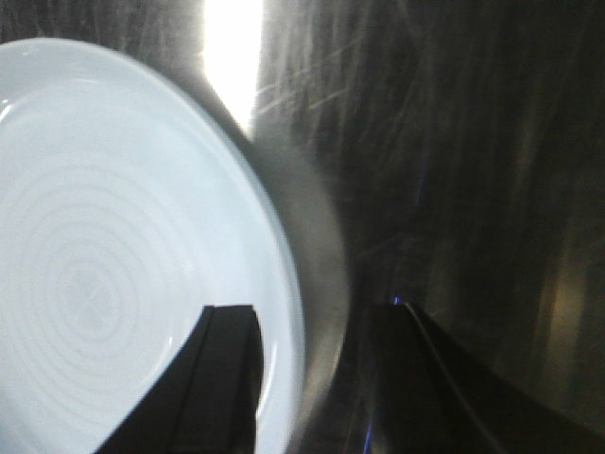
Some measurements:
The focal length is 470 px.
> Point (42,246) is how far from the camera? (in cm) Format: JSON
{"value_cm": 18.5}
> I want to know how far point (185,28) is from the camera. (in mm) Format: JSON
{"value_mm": 158}
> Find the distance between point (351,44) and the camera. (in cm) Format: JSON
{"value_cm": 14.1}
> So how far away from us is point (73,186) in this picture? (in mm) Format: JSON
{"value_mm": 176}
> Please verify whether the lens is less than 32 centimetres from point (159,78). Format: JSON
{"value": true}
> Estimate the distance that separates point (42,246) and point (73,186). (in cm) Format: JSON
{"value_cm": 2.9}
